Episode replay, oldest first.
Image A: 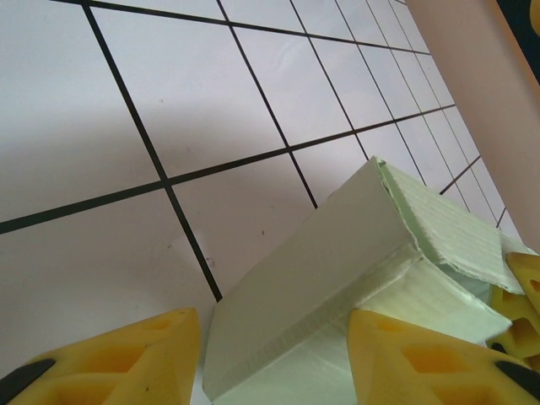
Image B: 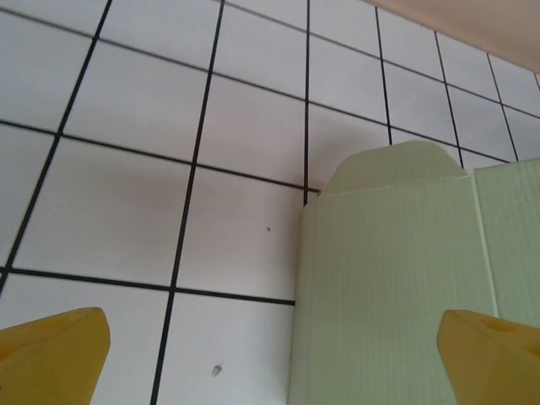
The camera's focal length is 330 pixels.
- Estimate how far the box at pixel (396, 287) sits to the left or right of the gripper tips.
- 7.2 cm to the right
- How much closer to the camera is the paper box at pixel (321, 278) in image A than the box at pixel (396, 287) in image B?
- 9.0 cm
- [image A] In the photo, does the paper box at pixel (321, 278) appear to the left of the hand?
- no
